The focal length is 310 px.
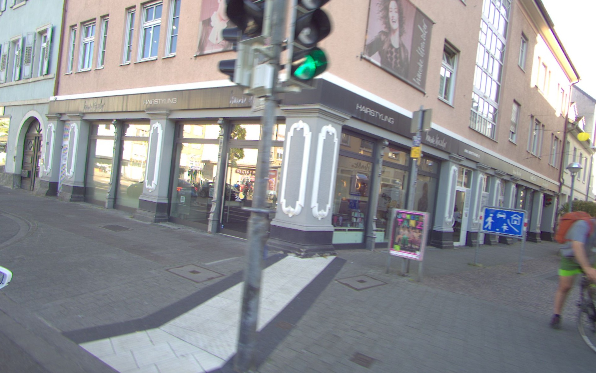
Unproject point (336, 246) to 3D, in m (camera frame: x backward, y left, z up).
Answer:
(-7.74, -0.93, -1.26)

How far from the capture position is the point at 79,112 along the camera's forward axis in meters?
11.5

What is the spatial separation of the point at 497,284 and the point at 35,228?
9851mm

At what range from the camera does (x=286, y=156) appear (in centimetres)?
679

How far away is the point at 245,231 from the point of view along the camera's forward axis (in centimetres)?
926

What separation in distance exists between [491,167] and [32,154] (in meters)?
20.7

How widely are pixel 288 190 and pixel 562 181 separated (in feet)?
77.2

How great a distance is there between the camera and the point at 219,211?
834 cm

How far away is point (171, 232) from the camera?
7.73m

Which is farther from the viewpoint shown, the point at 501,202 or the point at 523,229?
the point at 501,202

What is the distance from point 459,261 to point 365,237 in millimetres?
2602

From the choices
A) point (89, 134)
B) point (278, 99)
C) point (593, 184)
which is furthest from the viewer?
point (593, 184)

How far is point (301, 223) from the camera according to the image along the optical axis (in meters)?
6.69

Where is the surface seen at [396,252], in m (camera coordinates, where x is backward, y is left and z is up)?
(-6.03, -1.90, -1.09)

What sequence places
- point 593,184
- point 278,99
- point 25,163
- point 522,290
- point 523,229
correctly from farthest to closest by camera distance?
point 593,184 > point 25,163 > point 523,229 > point 522,290 > point 278,99

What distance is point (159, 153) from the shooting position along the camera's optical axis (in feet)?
30.0

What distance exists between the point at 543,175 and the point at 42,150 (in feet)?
85.9

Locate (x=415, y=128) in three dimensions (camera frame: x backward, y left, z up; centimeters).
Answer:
(-608, -231, 126)

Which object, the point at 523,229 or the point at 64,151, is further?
the point at 64,151

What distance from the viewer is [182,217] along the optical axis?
32.4 ft

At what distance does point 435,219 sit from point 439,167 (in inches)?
70.2

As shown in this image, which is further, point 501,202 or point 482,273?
point 501,202

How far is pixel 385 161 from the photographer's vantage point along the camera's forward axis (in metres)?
8.87
